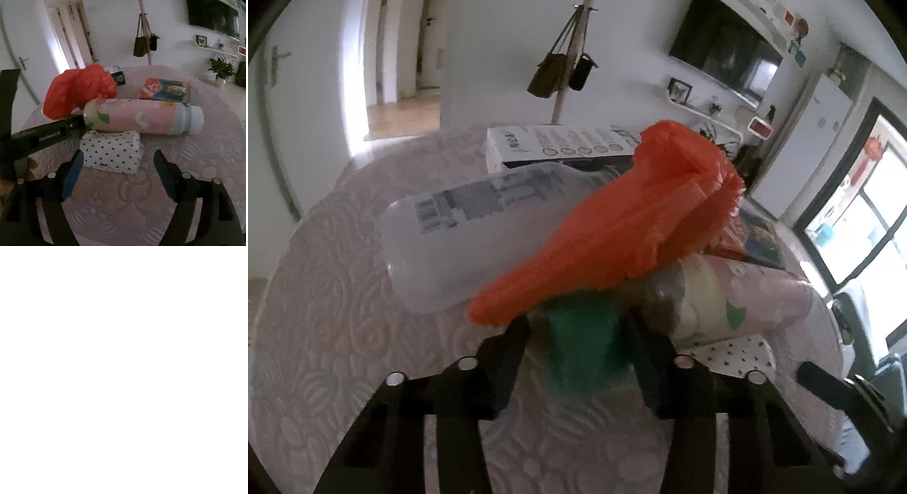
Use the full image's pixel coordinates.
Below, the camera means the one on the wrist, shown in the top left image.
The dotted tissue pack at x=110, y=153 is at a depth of 6 in.
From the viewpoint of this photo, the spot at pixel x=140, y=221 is 4 in away.
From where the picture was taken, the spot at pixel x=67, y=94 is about 7 in away.
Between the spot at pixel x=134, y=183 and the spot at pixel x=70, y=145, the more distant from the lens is the spot at pixel x=70, y=145.
